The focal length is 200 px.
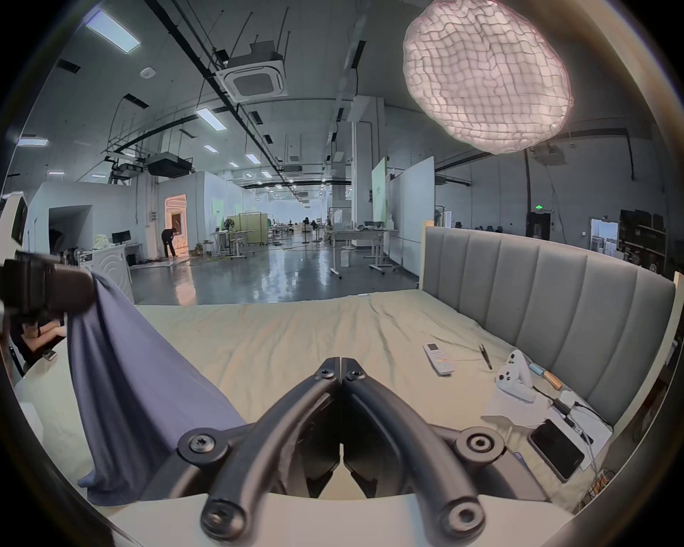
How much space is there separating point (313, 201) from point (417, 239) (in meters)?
4.908

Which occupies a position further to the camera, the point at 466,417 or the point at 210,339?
the point at 210,339

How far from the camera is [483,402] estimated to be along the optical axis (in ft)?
1.062

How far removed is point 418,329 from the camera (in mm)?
676

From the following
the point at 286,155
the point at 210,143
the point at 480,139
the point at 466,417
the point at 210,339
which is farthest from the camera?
the point at 286,155

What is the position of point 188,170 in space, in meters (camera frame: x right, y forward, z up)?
(-5.377, 5.125, 3.602)

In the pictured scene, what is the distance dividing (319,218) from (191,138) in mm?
5591

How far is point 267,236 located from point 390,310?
6417 mm

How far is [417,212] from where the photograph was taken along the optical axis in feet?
9.341

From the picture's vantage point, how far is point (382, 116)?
5.052m

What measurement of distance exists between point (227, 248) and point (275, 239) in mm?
1673

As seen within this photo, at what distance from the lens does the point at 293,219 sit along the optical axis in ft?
22.702

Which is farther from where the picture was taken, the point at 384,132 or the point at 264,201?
the point at 264,201

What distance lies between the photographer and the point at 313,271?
3.639 meters

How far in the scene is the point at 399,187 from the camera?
3.457m

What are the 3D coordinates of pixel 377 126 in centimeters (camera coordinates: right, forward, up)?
(109.9, 513.9, 457.2)

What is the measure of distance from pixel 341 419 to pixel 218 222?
7743 mm

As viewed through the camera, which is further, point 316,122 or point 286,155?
point 286,155

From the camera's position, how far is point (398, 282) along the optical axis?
2.902m

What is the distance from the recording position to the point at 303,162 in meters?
7.127

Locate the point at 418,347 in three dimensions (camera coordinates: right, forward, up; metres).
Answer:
(0.236, 0.573, -0.227)

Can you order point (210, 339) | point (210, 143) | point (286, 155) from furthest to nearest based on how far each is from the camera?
point (286, 155) > point (210, 143) > point (210, 339)

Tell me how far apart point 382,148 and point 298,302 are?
6.094m
